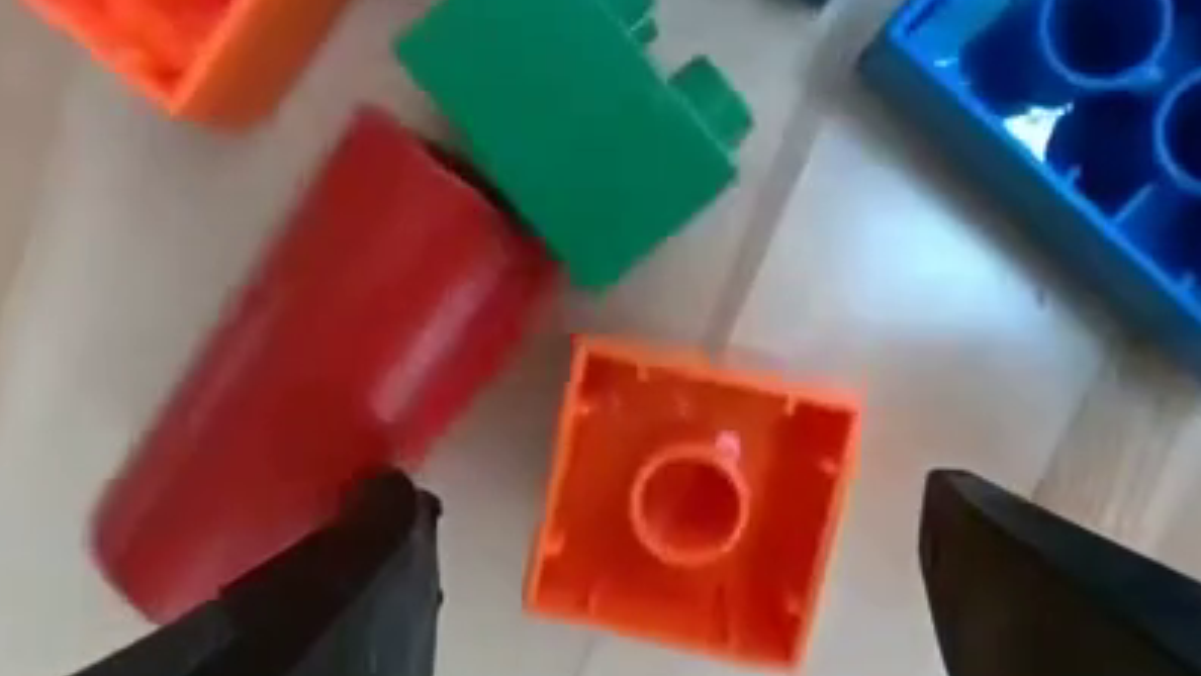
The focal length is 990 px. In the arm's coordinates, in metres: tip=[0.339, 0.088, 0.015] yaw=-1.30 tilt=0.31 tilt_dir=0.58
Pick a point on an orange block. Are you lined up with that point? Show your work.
Orange block: pixel (702, 471)
Spot straight below the gripper: (684, 524)
Gap right in the picture ≈ 0.002 m
Gap up in the picture ≈ 0.006 m
Picture right, in the arm's axes = (cos(yaw), sin(yaw)) = (cos(-1.30), sin(-1.30)) = (0.267, -0.964)
Picture up, in the arm's axes = (-sin(yaw), cos(yaw)) = (0.964, 0.267)
Move = gap right × picture right + gap up × picture up = 0.002 × (0.267, -0.964) + 0.006 × (0.964, 0.267) = (0.006, 0.000) m
New position = tip + move = (0.339, 0.088) + (0.006, 0.000) = (0.345, 0.088) m
Length of the move = √(0.006² + 0.000²) = 0.006 m
Lined up (within 0.02 m)? 0.006 < 0.02, so yes
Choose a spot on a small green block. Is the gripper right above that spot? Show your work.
Small green block: pixel (602, 143)
Spot straight below the gripper: (684, 524)
Gap right in the picture ≈ -0.009 m
Gap up in the picture ≈ 0.040 m
Picture right, in the arm's axes = (cos(yaw), sin(yaw)) = (cos(-1.30), sin(-1.30)) = (0.267, -0.964)
Picture up, in the arm's axes = (-sin(yaw), cos(yaw)) = (0.964, 0.267)
Move = gap right × picture right + gap up × picture up = -0.009 × (0.267, -0.964) + 0.040 × (0.964, 0.267) = (0.036, 0.019) m
New position = tip + move = (0.339, 0.088) + (0.036, 0.019) = (0.375, 0.107) m
Length of the move = √(0.036² + 0.019²) = 0.041 m
Lined up (within 0.02 m)? 0.041 ≥ 0.02, so no
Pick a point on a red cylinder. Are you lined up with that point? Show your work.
Red cylinder: pixel (398, 289)
Spot straight below the gripper: (684, 524)
Gap right in the picture ≈ -0.029 m
Gap up in the picture ≈ 0.026 m
Picture right, in the arm's axes = (cos(yaw), sin(yaw)) = (cos(-1.30), sin(-1.30)) = (0.267, -0.964)
Picture up, in the arm's axes = (-sin(yaw), cos(yaw)) = (0.964, 0.267)
Move = gap right × picture right + gap up × picture up = -0.029 × (0.267, -0.964) + 0.026 × (0.964, 0.267) = (0.017, 0.035) m
New position = tip + move = (0.339, 0.088) + (0.017, 0.035) = (0.356, 0.123) m
Length of the move = √(0.017² + 0.035²) = 0.039 m
Lined up (within 0.02 m)? 0.039 ≥ 0.02, so no
